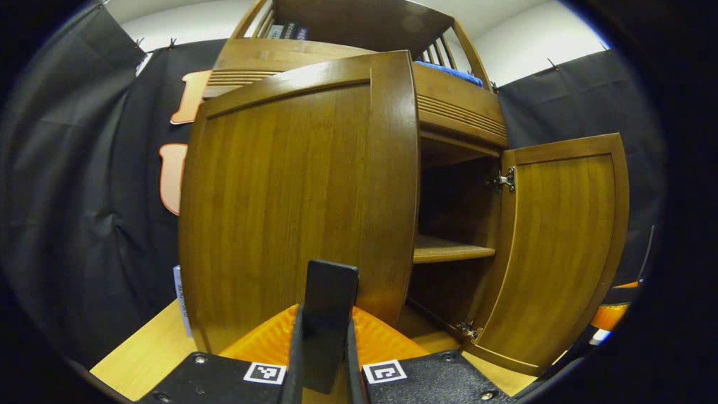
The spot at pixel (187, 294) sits 22cm from the camera.
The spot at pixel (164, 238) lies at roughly 66cm from the camera.
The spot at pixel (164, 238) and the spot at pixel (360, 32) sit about 119cm from each other.
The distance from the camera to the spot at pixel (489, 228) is 43cm.
